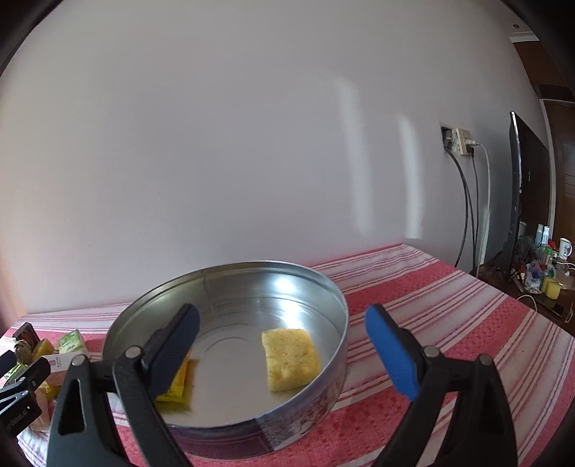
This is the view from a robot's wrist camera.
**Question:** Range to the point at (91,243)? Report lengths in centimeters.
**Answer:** 33

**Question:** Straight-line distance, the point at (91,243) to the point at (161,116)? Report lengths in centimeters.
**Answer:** 29

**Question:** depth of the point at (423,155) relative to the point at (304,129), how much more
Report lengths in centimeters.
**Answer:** 7

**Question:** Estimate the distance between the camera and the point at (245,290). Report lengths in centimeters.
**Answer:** 33

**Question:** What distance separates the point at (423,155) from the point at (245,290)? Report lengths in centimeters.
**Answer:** 51

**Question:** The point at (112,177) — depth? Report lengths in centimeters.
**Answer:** 31

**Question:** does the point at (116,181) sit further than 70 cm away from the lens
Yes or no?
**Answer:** no

